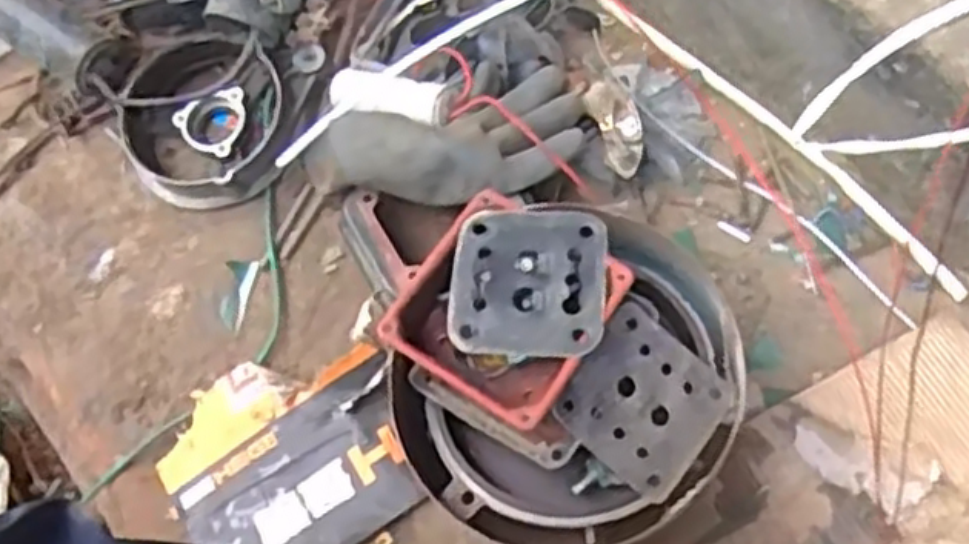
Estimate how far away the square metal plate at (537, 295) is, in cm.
54.0
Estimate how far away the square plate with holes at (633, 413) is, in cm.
52.9
